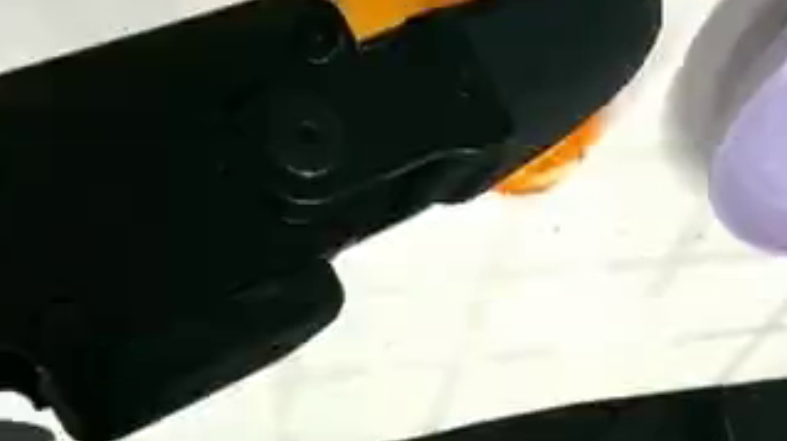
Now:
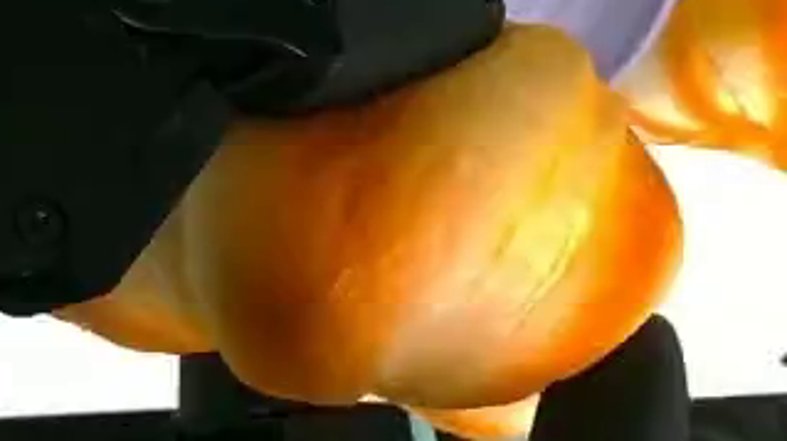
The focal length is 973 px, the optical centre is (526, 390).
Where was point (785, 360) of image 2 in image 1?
out of view
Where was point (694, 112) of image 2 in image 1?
out of view
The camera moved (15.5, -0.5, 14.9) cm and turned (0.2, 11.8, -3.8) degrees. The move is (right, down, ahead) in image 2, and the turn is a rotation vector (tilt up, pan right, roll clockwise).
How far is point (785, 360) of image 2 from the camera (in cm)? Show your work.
In image 1: out of view, so can't triangulate
Estimated depth ≈ 62.2 cm
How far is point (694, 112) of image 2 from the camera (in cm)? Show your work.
In image 1: out of view, so can't triangulate
Estimated depth ≈ 27.4 cm
